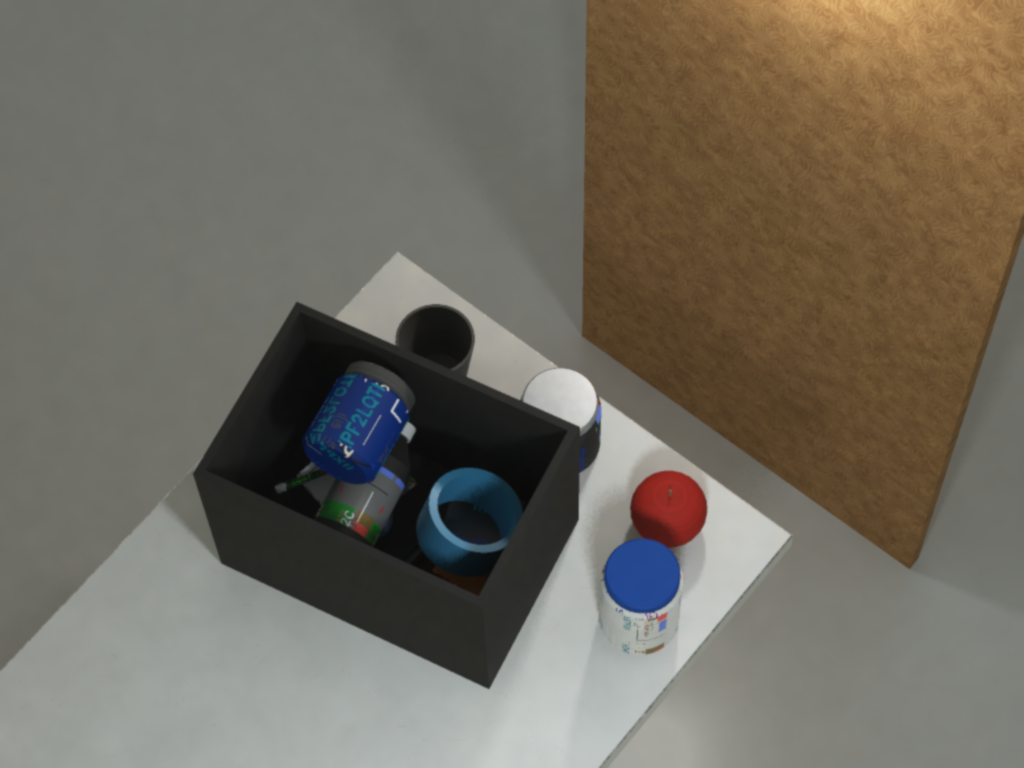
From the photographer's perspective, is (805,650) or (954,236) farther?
(805,650)

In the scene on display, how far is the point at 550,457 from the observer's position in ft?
8.10

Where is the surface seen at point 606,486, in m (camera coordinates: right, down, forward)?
(0.095, 0.104, 2.608)

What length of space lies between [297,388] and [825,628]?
40.11 inches

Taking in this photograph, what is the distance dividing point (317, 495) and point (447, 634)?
202 millimetres

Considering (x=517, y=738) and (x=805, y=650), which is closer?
(x=517, y=738)

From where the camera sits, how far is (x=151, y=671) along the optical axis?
2.53 meters

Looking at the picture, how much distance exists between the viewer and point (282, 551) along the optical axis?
2452mm

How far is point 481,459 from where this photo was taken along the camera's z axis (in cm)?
255.5

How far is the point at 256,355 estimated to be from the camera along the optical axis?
3.49 metres

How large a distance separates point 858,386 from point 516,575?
76.9 cm

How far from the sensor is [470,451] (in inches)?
100.42

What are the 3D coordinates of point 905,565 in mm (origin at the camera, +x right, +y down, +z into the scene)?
(508, 234, 3333)

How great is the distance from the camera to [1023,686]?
3.26 meters

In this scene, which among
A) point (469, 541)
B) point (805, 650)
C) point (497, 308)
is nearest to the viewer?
point (469, 541)

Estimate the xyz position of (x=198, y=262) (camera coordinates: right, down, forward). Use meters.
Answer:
(-0.431, -0.167, 3.552)

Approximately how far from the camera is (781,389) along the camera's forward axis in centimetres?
318.6

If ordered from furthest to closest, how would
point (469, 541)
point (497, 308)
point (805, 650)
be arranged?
point (497, 308) > point (805, 650) > point (469, 541)

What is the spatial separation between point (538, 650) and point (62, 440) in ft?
3.66

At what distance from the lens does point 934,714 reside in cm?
324.7

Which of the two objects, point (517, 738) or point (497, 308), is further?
point (497, 308)

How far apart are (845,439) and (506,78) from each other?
0.83 meters

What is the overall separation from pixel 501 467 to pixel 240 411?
0.937 ft
